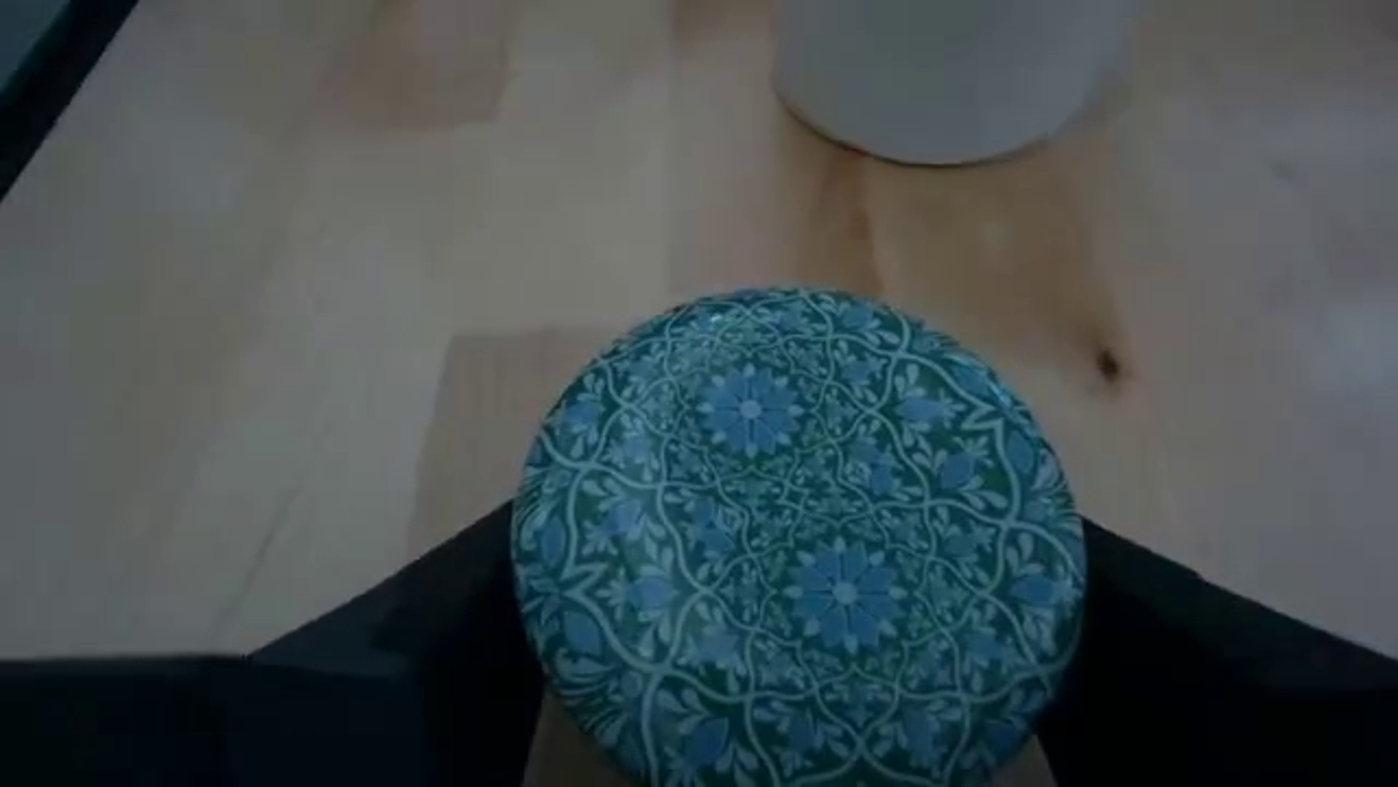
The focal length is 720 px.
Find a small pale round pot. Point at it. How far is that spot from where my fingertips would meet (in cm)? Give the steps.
Where the fingertips would meet: pixel (770, 516), depth: about 10.9 cm
Small pale round pot: pixel (933, 79), depth: about 15.3 cm
Forward = object depth - fingertip depth = 15.3 - 10.9 = 4.4 cm
Right of the fingertips: about 4.0 cm
Down from the fingertips: about -8.7 cm
Total distance = sqrt(forward^2 + right^2 + down^2) = sqrt(4.4^2 + 4.0^2 + (-8.7)^2) = 10.5 cm
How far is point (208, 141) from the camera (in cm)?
17.4
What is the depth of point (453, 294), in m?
0.144
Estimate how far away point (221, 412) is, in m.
0.134
